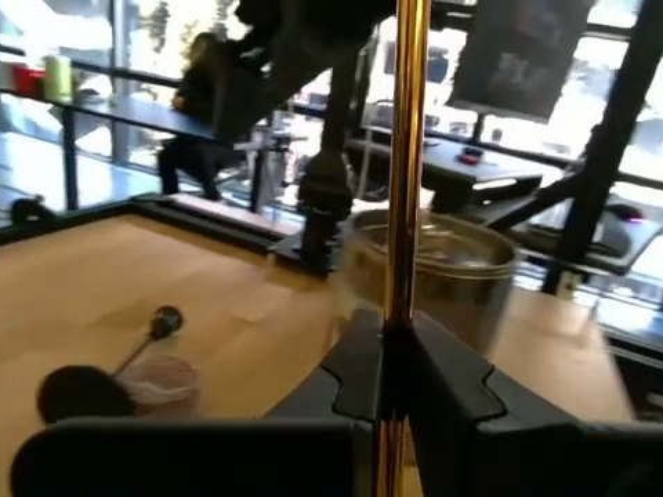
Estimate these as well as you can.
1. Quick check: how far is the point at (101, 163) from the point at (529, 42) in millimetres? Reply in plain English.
The distance is about 4238 millimeters.
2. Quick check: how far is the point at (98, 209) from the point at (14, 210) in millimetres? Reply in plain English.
The distance is about 120 millimeters.
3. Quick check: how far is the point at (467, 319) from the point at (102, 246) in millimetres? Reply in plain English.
The distance is about 665 millimeters.
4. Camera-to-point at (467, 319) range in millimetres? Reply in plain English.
I'd say 165 millimeters.
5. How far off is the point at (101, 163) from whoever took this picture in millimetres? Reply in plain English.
The camera is 4326 millimeters from the point at (101, 163).
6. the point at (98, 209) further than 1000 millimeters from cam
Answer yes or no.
No.
